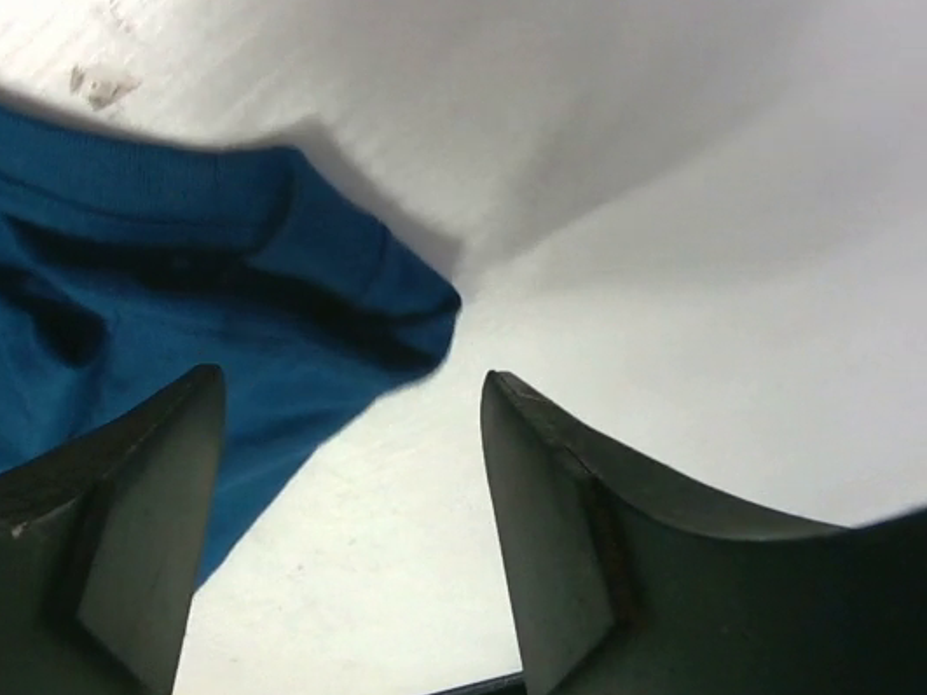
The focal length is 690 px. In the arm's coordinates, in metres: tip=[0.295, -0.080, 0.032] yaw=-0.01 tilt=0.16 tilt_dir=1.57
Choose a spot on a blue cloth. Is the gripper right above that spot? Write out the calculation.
Blue cloth: pixel (21, 273)
Where the gripper would land: (352, 310)
Offset right in the picture ≈ -0.077 m
Offset up in the picture ≈ 0.011 m
Picture right, in the arm's axes = (cos(yaw), sin(yaw)) = (cos(-0.01), sin(-0.01)) = (1.000, -0.010)
Picture up, in the arm's axes = (-sin(yaw), cos(yaw)) = (0.010, 1.000)
Move = offset right * picture right + offset up * picture up = -0.077 * (1.000, -0.010) + 0.011 * (0.010, 1.000) = (-0.077, 0.012) m
New position = tip + move = (0.295, -0.080) + (-0.077, 0.012) = (0.218, -0.068) m
Distance to move = sqrt((-0.077)^2 + 0.012^2) = 0.078 m
Lined up (within 0.02 m)? 0.078 >= 0.02, so no
